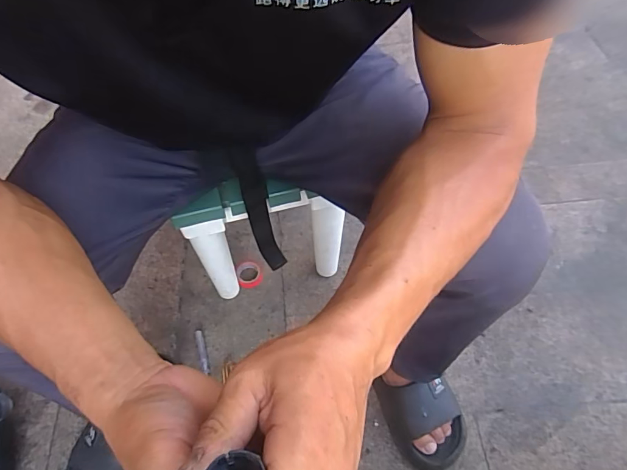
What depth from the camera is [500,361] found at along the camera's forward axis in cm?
74.9

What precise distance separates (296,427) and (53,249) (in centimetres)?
21.5

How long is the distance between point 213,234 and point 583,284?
68.1cm

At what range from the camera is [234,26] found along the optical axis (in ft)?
0.877

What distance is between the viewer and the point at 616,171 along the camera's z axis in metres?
0.964

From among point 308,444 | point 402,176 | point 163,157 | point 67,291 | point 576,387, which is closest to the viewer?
point 308,444

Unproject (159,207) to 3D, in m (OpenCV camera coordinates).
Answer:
(-0.167, -0.029, 0.458)

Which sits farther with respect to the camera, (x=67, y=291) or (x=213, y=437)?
(x=67, y=291)

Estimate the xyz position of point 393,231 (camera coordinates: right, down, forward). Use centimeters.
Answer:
(5.0, -0.2, 28.1)

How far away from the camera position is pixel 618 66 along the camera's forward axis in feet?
3.794

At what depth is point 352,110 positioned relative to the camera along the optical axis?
1.477 feet

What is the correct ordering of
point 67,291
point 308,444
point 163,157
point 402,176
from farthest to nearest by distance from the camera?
point 163,157, point 402,176, point 67,291, point 308,444

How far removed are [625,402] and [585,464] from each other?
124 millimetres

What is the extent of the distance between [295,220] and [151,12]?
26.50 inches

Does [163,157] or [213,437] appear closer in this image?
[213,437]

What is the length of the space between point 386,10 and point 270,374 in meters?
0.211

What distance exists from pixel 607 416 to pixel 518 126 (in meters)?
0.629

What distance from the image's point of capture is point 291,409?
18.6cm

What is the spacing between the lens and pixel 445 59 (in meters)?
0.279

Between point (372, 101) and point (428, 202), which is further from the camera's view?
point (372, 101)

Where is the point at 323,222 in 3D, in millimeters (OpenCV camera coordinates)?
(15, -19, 717)

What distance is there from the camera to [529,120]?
0.305m

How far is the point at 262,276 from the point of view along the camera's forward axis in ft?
2.738
